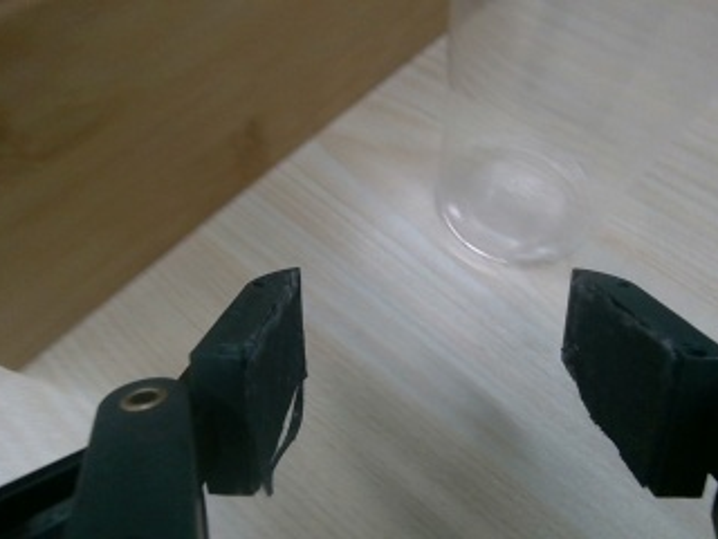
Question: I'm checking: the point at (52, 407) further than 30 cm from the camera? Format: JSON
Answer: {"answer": false}

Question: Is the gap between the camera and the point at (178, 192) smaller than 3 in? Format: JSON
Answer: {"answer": false}

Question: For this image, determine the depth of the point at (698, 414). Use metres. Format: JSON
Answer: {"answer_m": 0.062}

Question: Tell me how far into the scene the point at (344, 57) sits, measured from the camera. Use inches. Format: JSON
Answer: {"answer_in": 6.1}

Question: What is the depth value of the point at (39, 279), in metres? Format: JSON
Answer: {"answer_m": 0.117}

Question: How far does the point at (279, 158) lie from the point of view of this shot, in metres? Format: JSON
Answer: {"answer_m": 0.161}

